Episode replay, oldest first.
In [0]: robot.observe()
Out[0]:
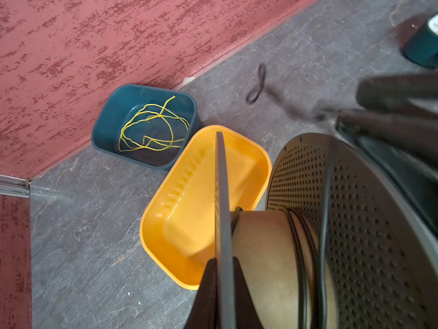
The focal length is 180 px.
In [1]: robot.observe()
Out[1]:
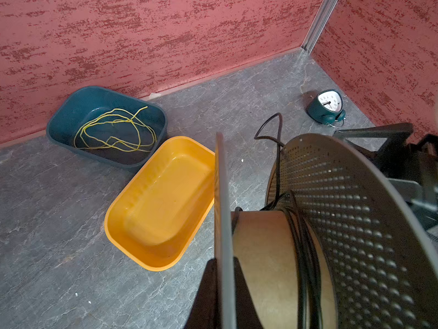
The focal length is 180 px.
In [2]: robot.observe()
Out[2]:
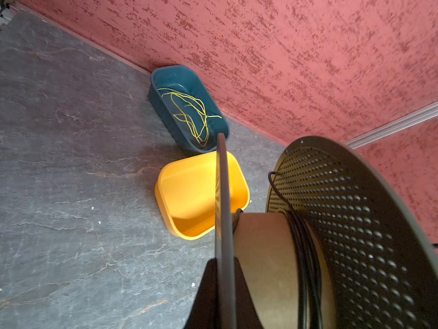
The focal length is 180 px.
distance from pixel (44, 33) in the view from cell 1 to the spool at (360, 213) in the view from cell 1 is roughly 21 in
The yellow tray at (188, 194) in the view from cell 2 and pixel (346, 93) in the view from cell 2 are 24 in apart.
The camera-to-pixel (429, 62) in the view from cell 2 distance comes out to 20 in.
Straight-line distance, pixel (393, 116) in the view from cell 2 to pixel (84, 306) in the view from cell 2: 42 in.
